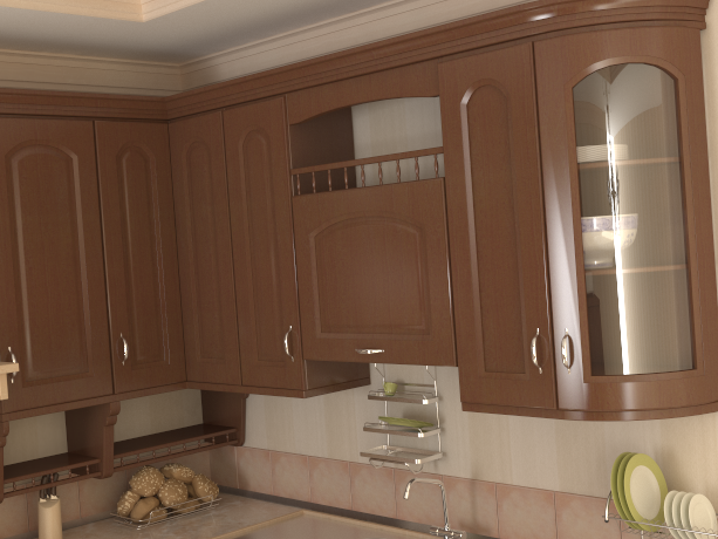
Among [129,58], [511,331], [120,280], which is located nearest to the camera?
[511,331]

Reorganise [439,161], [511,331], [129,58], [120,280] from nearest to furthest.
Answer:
[511,331], [439,161], [120,280], [129,58]

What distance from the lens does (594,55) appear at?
8.20 ft

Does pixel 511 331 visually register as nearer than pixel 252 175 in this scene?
Yes

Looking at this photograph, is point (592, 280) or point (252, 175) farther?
point (252, 175)

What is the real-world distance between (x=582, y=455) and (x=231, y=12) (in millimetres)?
1676

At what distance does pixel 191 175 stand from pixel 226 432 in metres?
0.99

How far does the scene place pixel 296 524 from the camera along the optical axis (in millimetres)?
3457

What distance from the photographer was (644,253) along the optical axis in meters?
2.52

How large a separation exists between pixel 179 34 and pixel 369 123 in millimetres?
712

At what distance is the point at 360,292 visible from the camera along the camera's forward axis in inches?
120

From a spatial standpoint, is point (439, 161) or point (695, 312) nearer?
point (695, 312)

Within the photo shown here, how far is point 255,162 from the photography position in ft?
10.9

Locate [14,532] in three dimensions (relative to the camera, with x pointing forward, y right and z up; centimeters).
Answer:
(346, -116, -89)

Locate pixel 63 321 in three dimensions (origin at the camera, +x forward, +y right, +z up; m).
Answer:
(3.30, -0.95, -0.17)

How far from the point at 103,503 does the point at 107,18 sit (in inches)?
67.8

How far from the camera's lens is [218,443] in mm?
3850

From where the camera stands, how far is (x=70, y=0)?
9.92 ft

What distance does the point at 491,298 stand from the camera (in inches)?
107

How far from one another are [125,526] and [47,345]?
2.45 feet

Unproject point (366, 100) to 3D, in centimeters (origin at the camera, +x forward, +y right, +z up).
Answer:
(298, 2, 49)

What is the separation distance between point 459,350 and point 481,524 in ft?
2.19

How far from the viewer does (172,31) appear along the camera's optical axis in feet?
11.1
